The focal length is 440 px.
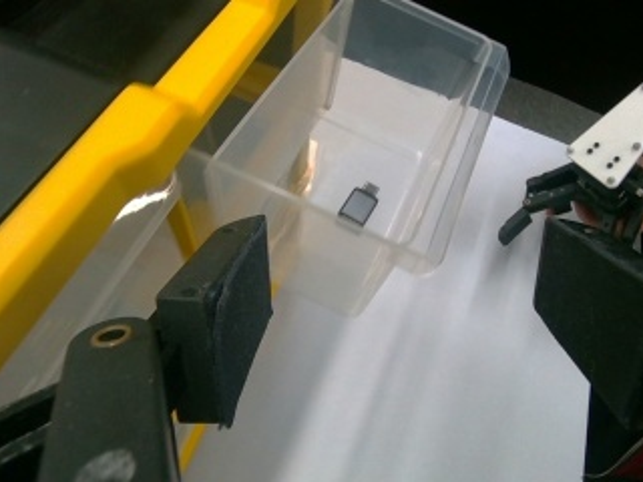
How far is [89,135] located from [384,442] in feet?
1.137

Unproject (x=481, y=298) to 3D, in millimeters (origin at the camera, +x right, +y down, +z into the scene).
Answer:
(169, 60, 447)

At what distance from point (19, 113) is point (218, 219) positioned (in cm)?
7.0

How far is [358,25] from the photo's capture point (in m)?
0.214

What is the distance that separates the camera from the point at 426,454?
0.374m

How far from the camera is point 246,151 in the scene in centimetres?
16.5

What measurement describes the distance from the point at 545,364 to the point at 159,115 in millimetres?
429

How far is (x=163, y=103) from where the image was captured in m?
0.129

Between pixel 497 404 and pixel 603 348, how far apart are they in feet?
1.196

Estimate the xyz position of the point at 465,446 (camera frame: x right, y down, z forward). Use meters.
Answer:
(0.129, 0.185, 0.379)

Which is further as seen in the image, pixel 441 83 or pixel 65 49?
pixel 441 83

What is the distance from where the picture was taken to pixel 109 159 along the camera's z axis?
4.73 inches

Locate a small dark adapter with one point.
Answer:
(360, 203)

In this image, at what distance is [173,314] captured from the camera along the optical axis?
71 millimetres

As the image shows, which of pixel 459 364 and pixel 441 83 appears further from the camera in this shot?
pixel 459 364

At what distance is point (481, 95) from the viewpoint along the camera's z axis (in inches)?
7.21

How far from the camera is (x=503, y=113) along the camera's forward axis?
1387mm
